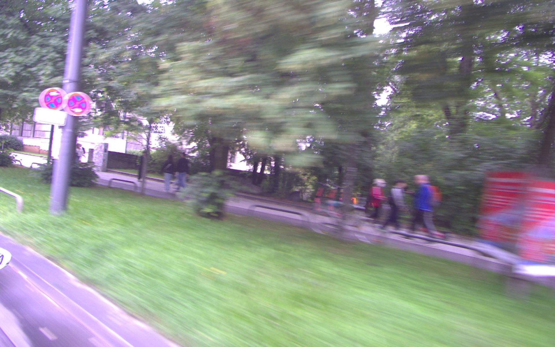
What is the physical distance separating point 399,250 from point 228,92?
4.71 meters

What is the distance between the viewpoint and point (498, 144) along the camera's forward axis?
10.1m

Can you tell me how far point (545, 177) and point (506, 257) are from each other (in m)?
1.15

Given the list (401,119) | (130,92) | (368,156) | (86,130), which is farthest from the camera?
(368,156)

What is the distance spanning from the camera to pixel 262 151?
310cm

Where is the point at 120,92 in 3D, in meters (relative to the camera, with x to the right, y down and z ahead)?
(-4.48, -2.42, 8.11)

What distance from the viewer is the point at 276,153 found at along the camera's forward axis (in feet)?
10.9

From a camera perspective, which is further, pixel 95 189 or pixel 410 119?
pixel 95 189

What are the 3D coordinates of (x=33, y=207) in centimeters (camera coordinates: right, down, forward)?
(-475, 49, 551)

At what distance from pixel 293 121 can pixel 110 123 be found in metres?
7.24

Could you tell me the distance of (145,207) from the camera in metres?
7.63

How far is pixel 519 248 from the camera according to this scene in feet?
12.1

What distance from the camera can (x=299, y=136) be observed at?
9.74ft

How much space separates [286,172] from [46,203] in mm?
9295

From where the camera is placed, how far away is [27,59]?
300 inches

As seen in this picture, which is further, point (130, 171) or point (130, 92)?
point (130, 171)

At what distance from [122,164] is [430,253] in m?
23.0

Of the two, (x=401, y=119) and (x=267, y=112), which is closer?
(x=267, y=112)

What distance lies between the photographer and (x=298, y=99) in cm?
302

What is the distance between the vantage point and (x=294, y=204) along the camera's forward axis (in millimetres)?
13032

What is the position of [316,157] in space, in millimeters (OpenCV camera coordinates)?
(416, -250, 3134)

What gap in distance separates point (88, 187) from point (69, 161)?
249 inches

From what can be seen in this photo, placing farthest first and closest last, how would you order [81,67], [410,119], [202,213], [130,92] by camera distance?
[130,92] > [202,213] > [81,67] > [410,119]
